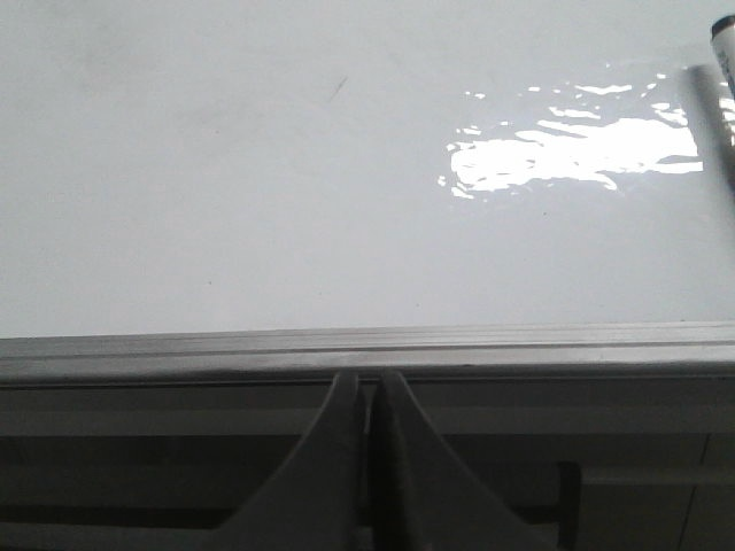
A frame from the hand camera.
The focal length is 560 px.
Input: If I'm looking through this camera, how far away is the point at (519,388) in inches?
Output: 9.7
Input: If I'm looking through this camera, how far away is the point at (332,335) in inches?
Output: 10.1
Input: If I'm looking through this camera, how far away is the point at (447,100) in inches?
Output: 11.2
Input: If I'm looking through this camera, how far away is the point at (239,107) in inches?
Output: 11.7
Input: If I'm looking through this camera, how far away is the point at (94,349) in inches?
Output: 10.3
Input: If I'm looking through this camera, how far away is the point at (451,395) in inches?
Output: 9.9
